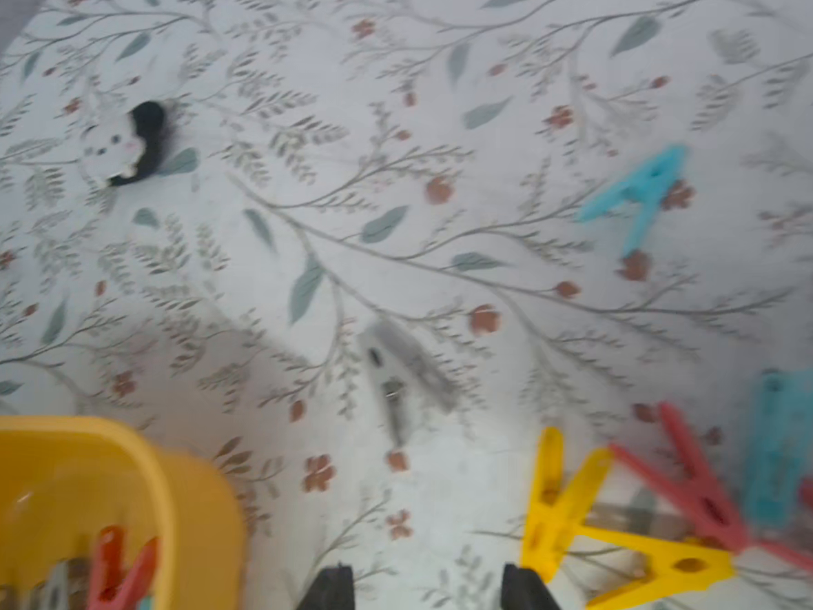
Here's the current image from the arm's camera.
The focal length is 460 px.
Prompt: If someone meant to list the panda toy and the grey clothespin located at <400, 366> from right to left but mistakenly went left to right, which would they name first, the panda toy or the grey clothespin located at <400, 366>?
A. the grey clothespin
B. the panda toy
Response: B. the panda toy

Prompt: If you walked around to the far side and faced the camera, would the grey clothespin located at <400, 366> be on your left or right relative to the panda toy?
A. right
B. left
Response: B. left

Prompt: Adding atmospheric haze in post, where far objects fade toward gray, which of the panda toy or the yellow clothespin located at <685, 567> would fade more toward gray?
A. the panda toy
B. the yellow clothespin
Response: A. the panda toy

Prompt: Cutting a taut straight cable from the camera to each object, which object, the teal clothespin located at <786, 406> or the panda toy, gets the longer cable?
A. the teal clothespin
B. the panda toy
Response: B. the panda toy

